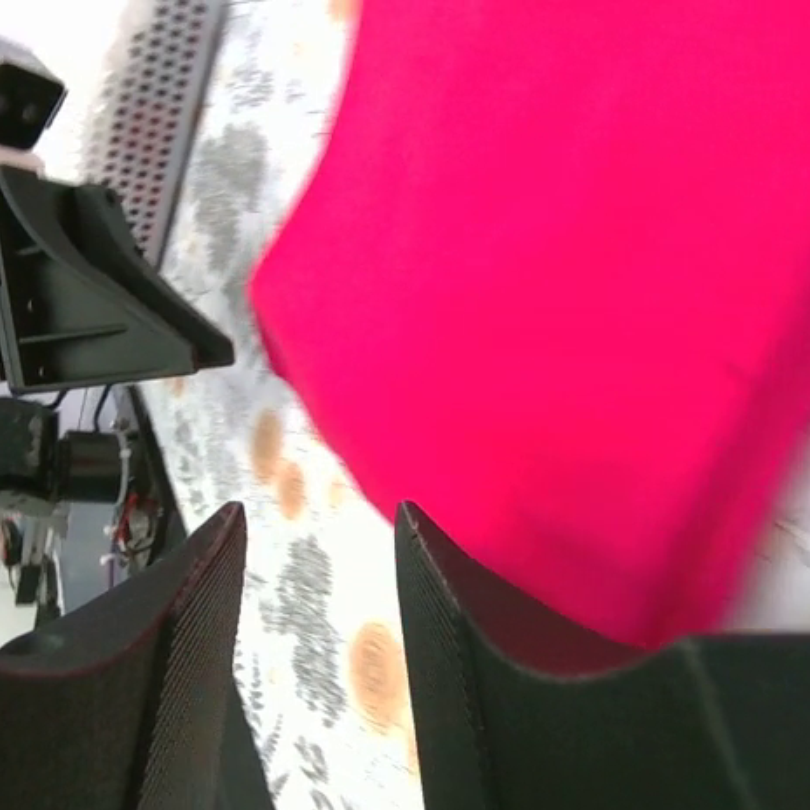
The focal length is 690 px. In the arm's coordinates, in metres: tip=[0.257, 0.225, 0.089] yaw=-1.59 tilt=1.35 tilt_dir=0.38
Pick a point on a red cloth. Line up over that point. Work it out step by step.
Red cloth: at (562, 287)
Spot straight below the gripper: (522, 529)
Gap right in the picture ≈ 0.021 m
Gap up in the picture ≈ 0.059 m
Picture right, in the arm's axes = (cos(yaw), sin(yaw)) = (cos(-1.59), sin(-1.59)) = (-0.019, -1.000)
Picture up, in the arm's axes = (-sin(yaw), cos(yaw)) = (1.000, -0.019)
Move = gap right × picture right + gap up × picture up = 0.021 × (-0.019, -1.000) + 0.059 × (1.000, -0.019) = (0.059, -0.022) m
Goal = tip + move = (0.257, 0.225) + (0.059, -0.022) = (0.316, 0.203) m
Length of the move = √(0.059² + (-0.022)²) = 0.063 m
Already lined up (within 0.02 m)? 0.063 ≥ 0.02, so no
